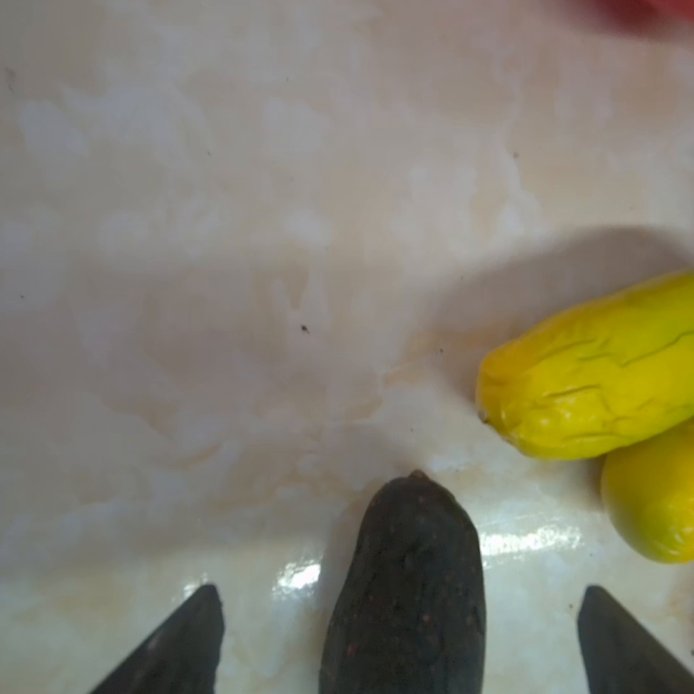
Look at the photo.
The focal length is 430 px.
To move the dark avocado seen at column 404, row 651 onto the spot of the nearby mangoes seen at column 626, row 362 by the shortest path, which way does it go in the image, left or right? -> right
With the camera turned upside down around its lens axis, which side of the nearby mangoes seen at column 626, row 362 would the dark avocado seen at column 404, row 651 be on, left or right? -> right
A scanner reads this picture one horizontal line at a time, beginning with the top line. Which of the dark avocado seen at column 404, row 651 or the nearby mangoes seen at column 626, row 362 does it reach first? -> the nearby mangoes
